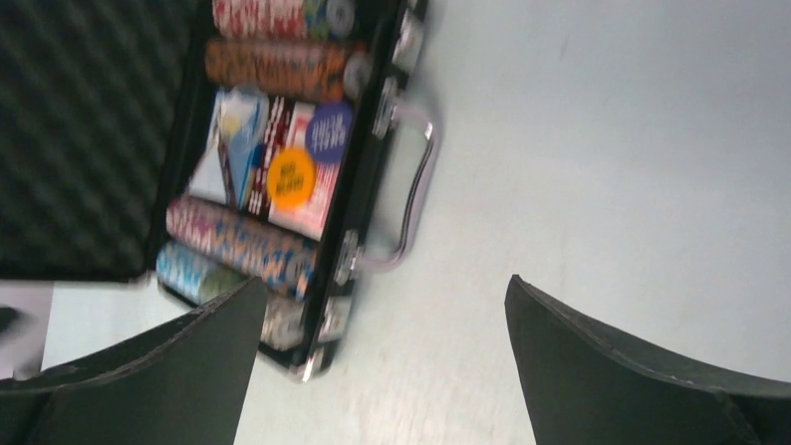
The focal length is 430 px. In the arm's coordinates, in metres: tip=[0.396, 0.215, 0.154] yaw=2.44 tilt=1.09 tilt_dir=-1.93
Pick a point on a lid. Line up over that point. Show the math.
Lid: at (90, 94)
Spot straight below the gripper: (509, 284)
Offset right in the picture ≈ -0.304 m
Offset up in the picture ≈ 0.155 m
Picture right, in the arm's axes = (cos(yaw), sin(yaw)) = (cos(2.44), sin(2.44)) = (-0.764, 0.645)
Picture up, in the arm's axes = (-sin(yaw), cos(yaw)) = (-0.645, -0.764)
Move = offset right × picture right + offset up × picture up = -0.304 × (-0.764, 0.645) + 0.155 × (-0.645, -0.764) = (0.132, -0.315) m
Goal = tip + move = (0.396, 0.215) + (0.132, -0.315) = (0.528, -0.100) m
Length of the move = √(0.132² + (-0.315)²) = 0.342 m
Lined up before moving (within 0.02 m)? 0.342 ≥ 0.02, so no
